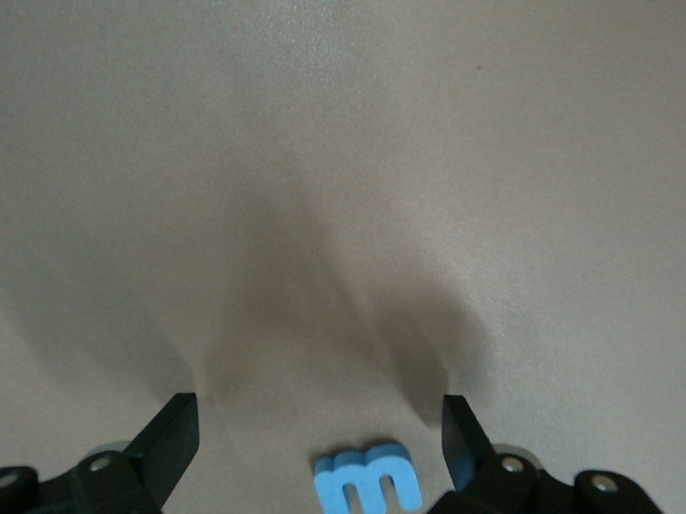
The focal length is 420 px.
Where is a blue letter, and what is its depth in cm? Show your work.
Location: (360, 470)
Endpoints: (317, 492), (415, 474)
Size in the image = √((415 - 317)² + (492 - 474)²) = 100 px
Physical size ≈ 3.6 cm
Depth = focal length × physical size / size in the image = 420 × 3.6 / 100 = 15.1 cm
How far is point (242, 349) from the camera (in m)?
0.148
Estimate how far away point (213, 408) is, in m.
0.152
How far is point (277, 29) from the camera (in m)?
0.129
